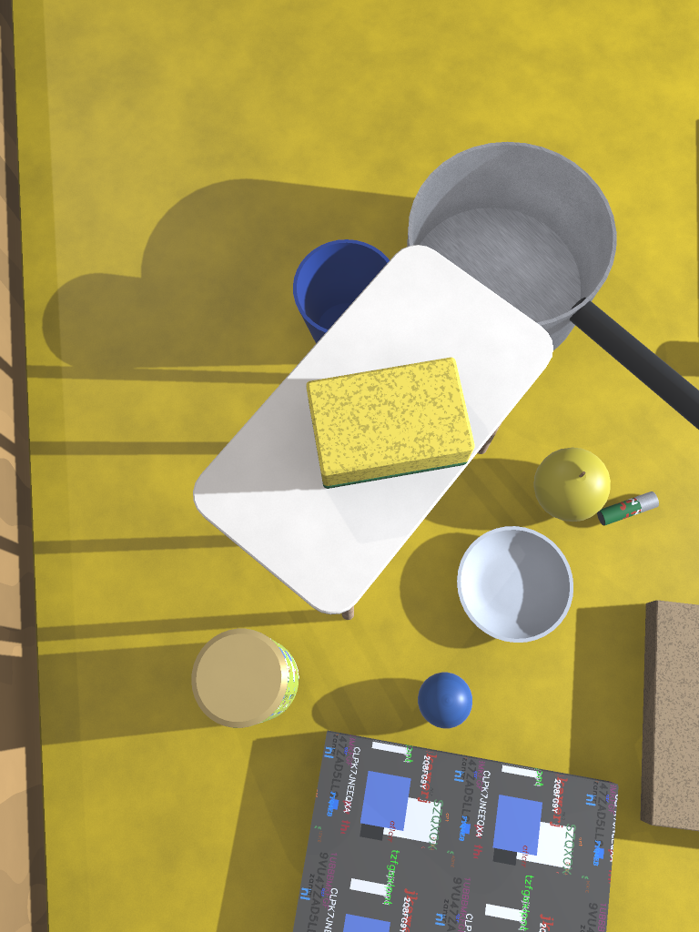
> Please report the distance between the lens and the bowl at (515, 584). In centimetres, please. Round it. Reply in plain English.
70 centimetres or so.
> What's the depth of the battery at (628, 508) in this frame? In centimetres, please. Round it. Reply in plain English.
Estimated at 71 centimetres.
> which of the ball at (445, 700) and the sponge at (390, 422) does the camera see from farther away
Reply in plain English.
The ball, it's more distant.
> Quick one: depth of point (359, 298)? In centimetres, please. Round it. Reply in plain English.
Looks like 55 centimetres.
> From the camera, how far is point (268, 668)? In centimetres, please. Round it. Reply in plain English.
Point (268, 668) sits about 57 centimetres away.
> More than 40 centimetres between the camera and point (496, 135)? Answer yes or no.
yes
